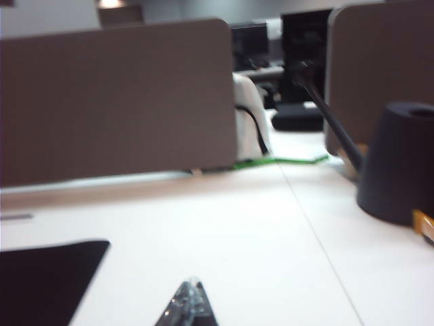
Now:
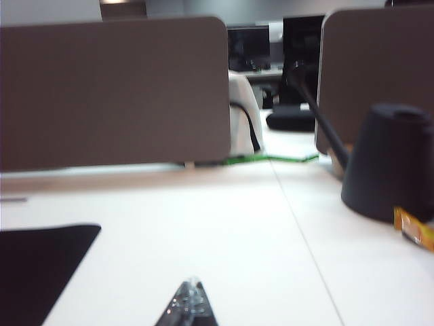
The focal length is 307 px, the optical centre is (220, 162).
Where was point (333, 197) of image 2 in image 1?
[348, 200]
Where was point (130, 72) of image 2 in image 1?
[132, 79]
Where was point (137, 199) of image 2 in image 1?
[145, 210]
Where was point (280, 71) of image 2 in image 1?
[280, 68]
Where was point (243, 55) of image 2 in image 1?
[242, 54]
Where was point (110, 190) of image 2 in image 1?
[117, 201]
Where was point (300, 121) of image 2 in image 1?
[306, 121]
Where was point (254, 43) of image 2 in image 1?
[253, 42]
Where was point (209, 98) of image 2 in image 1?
[214, 103]
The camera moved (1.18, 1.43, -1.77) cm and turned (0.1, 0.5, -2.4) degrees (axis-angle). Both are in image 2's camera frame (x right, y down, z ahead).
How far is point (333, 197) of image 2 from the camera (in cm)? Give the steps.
Same point in image 1: (348, 200)
Lens distortion: small
With the camera's turn undone = (348, 200) rotated by (-0.1, -0.5, 2.4) degrees = (343, 206)
Parallax in x = 343 - 333 = 10 px
Pixels from centre = 343 - 220 = 123 px
Depth = (focal length · move right - pixels from centre · move ahead) / parallax = (307 · 1.18 - 123 · (-1.77)) / 10 = (362.26 - (-217.71)) / 10 = 579.97 / 10 = 58.0 cm
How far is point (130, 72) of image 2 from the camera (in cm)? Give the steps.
Same point in image 1: (132, 79)
Lens distortion: small
With the camera's turn undone = (132, 79) rotated by (-0.1, -0.5, 2.4) degrees = (133, 76)
Parallax in y = 76 - 72 = 4 px, too small to triangulate
Estimated depth ≈ 66.8 cm
